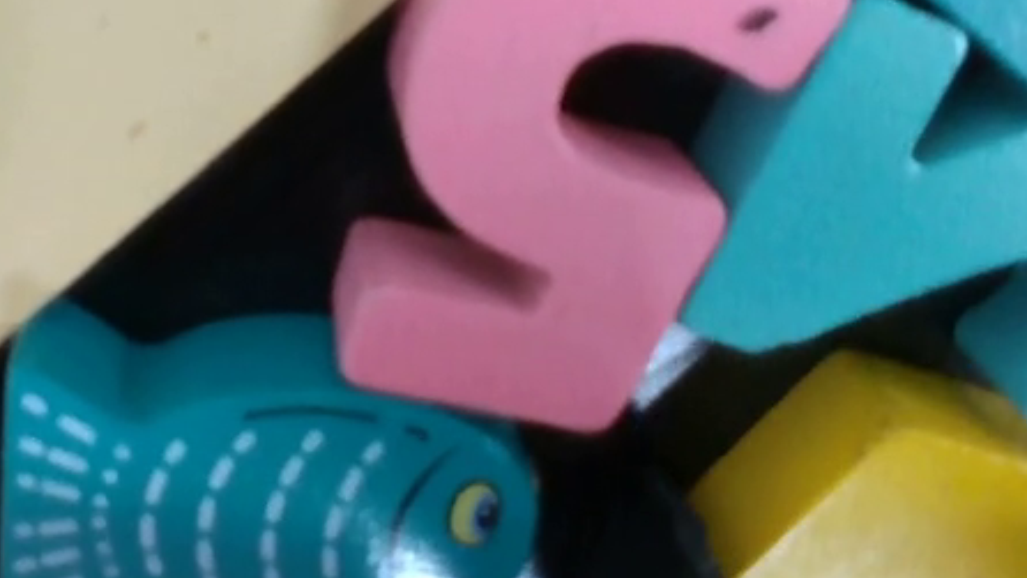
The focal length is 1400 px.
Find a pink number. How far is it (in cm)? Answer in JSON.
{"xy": [533, 318], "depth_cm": 9.7}
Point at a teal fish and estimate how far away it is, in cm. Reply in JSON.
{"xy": [203, 470], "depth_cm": 9.9}
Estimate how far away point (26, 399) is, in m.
0.096
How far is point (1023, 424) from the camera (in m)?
0.109
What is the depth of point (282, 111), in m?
0.100
